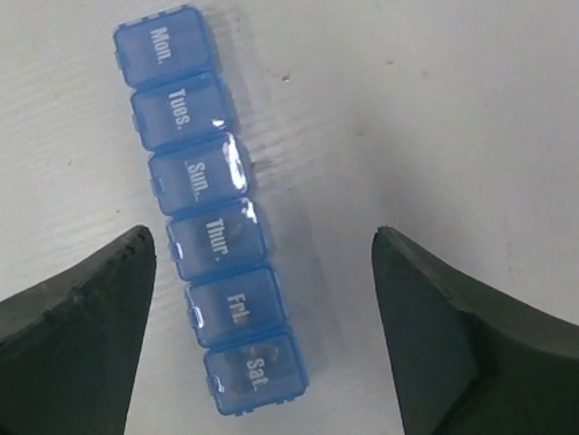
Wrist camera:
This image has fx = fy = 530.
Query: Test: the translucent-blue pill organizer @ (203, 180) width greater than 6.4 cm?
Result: no
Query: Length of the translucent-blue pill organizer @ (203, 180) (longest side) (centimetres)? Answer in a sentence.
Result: I'd put the translucent-blue pill organizer @ (203, 180) at 16.8 cm.
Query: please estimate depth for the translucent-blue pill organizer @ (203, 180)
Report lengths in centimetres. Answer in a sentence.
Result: I'd say 21.9 cm.
